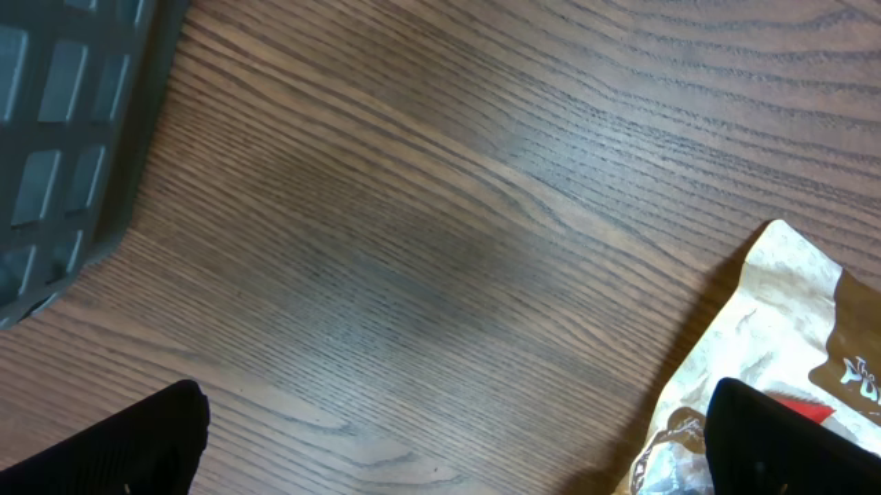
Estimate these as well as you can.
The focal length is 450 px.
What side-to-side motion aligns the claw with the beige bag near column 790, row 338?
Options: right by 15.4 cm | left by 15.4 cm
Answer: right by 15.4 cm
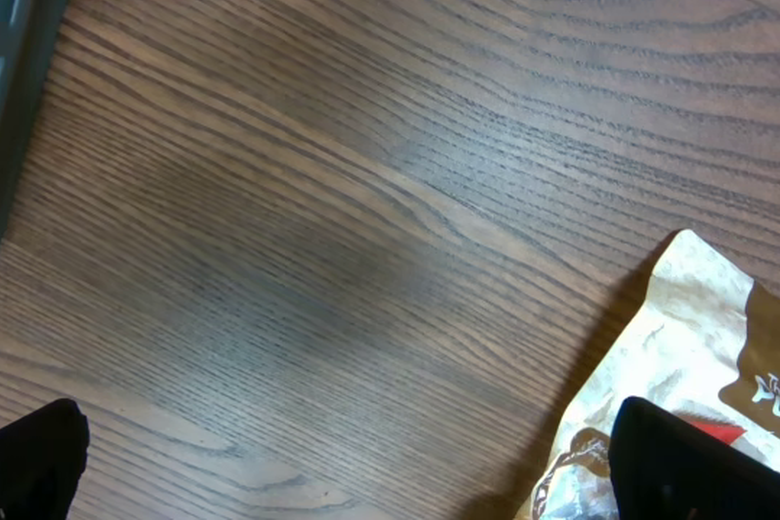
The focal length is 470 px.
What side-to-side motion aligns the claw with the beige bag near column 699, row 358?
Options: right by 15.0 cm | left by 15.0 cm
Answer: right by 15.0 cm
